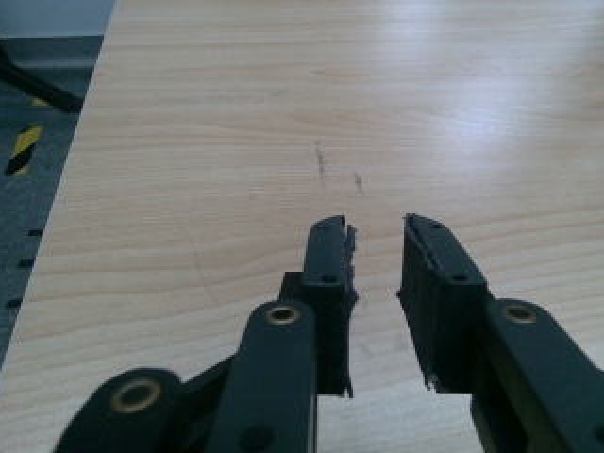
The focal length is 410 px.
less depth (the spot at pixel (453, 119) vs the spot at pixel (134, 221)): The spot at pixel (134, 221)
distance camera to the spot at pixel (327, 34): 35.5 cm
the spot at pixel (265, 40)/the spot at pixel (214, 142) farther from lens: The spot at pixel (265, 40)
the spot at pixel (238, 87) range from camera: 30.4 cm
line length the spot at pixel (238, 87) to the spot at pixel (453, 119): 15.8 cm
